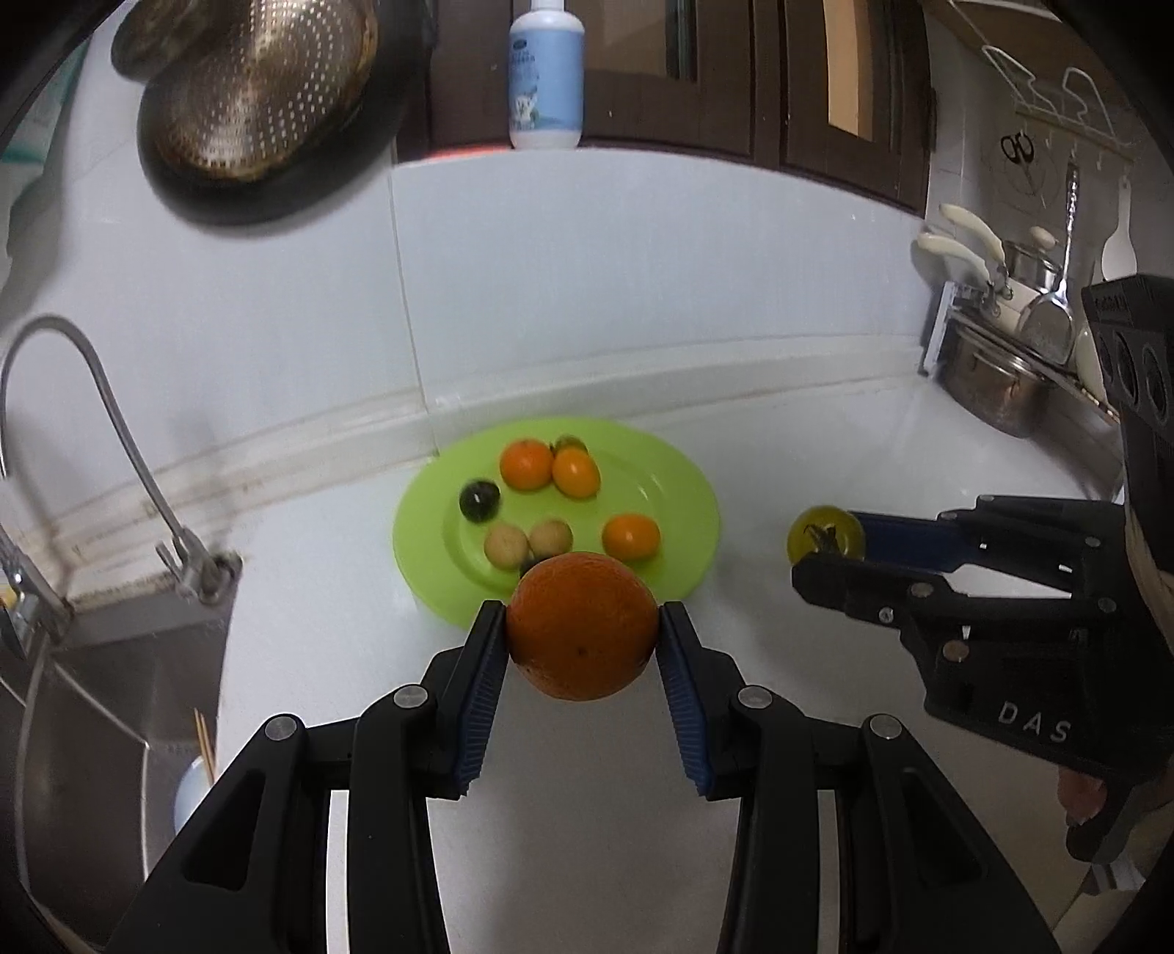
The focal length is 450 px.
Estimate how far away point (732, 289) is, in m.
0.395
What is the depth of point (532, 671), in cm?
10.5
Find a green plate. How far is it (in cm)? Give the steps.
Pixel: (646, 475)
Opposite edges: (393, 535), (714, 496)
Span in the image = √((714 − 393)² + (535 − 496)²) = 323 px
Physical span ≈ 22.1 cm
Distance = focal length × physical span ÷ span in the image = 450 × 22.1 ÷ 323 = 30.8 cm
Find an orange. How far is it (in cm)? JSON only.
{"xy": [580, 617], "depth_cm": 10.2}
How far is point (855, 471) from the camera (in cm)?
36.2
